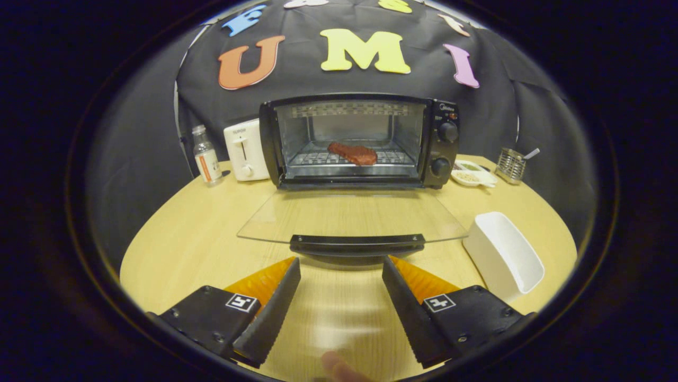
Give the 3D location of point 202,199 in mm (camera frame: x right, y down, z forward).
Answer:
(-360, 15, 318)

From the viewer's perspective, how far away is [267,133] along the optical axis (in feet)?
0.828

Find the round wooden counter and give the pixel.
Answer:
(190,239)

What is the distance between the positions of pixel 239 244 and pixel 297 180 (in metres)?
0.170

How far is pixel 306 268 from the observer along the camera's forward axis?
17.5 centimetres

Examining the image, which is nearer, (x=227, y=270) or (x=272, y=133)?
(x=227, y=270)

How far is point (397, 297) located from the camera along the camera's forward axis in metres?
0.093

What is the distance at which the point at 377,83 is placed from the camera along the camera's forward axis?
1.636 ft

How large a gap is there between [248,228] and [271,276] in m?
0.161

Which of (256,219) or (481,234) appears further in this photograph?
(256,219)

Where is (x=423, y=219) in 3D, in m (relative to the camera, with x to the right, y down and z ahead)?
(0.124, 0.046, 0.243)

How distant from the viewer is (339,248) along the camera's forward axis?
0.490 ft

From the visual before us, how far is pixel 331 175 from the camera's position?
0.314 metres

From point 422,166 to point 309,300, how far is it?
0.291 metres

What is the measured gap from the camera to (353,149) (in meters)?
0.330

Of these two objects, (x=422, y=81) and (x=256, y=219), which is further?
(x=422, y=81)

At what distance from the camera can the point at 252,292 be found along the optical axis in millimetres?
78

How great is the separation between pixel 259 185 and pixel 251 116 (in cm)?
40.1
